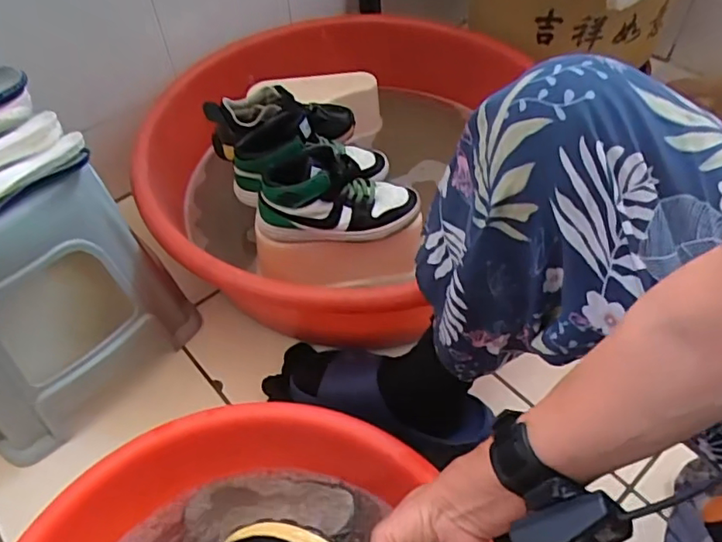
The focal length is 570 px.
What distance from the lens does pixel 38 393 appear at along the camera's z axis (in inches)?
27.61

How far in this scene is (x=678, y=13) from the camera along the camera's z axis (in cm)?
116.7

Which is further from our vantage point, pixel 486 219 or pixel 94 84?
pixel 94 84

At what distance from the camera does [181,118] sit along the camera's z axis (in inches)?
34.37

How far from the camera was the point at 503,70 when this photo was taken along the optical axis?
1013mm

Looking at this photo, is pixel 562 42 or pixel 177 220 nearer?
pixel 177 220

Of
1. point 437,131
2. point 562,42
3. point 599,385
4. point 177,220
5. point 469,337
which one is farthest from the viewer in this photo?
point 437,131

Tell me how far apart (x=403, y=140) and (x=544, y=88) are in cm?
69.0

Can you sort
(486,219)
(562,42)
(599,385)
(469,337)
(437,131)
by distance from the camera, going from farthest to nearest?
(437,131) → (562,42) → (469,337) → (486,219) → (599,385)

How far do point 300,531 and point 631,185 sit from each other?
0.36 m

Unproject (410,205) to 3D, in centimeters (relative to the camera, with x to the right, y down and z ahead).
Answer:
(6.4, -8.4, 73.8)

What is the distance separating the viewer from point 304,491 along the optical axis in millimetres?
648

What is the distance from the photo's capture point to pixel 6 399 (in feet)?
2.27

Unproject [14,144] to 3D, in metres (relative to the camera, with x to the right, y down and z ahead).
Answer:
(-0.370, -0.135, 0.613)

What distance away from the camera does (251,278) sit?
0.66 meters

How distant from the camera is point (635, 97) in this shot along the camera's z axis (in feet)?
1.25

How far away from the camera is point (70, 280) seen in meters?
0.86

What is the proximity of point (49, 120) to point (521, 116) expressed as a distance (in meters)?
0.51

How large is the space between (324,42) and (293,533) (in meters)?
0.82

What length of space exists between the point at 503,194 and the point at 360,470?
355 millimetres

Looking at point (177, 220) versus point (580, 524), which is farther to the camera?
point (177, 220)

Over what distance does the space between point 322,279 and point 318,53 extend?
1.400 ft

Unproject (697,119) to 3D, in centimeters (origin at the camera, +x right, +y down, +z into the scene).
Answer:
(21.8, -9.8, 37.1)
